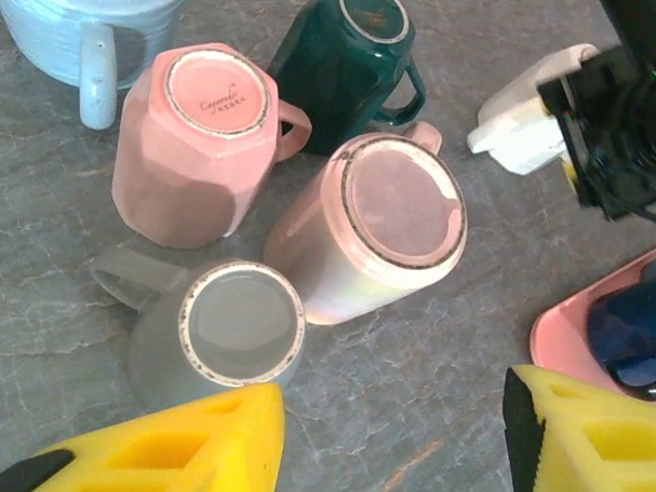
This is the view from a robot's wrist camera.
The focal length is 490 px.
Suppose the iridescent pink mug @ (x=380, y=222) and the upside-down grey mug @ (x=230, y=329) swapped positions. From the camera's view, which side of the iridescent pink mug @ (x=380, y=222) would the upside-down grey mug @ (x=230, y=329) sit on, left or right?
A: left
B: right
B: right
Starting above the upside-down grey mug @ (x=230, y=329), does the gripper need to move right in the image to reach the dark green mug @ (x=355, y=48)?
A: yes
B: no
A: yes
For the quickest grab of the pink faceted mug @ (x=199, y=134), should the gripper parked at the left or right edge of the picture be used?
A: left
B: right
A: left
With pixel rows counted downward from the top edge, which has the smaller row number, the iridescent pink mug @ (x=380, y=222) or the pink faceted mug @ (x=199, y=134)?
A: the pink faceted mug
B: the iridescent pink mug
A: the pink faceted mug
